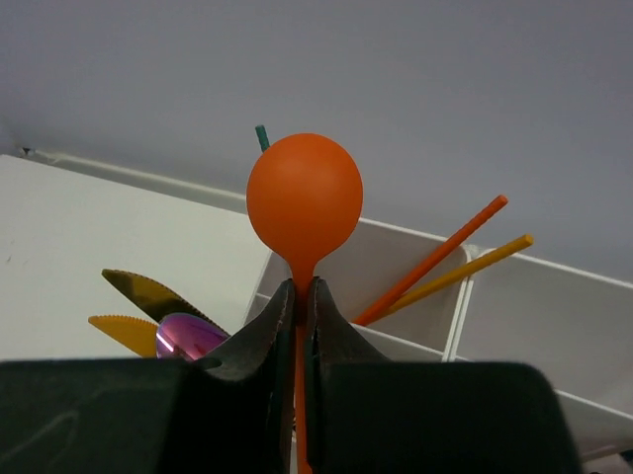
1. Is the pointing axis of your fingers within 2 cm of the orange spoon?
nope
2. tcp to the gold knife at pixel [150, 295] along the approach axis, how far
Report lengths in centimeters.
0.9 cm
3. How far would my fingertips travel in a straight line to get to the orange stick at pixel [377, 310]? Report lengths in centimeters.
7.7 cm
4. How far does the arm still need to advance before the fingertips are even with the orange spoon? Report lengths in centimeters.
0.9 cm
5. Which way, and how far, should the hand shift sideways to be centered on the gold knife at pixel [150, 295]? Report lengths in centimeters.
6.7 cm to the left
